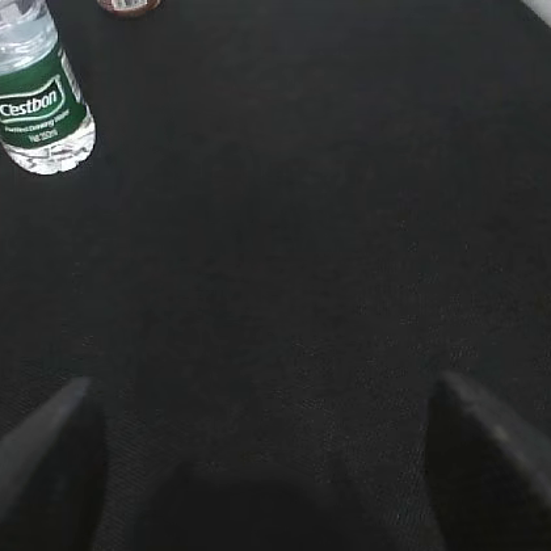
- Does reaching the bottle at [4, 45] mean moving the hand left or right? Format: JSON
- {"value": "left"}
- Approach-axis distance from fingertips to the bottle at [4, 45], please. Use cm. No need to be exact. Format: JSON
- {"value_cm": 27}
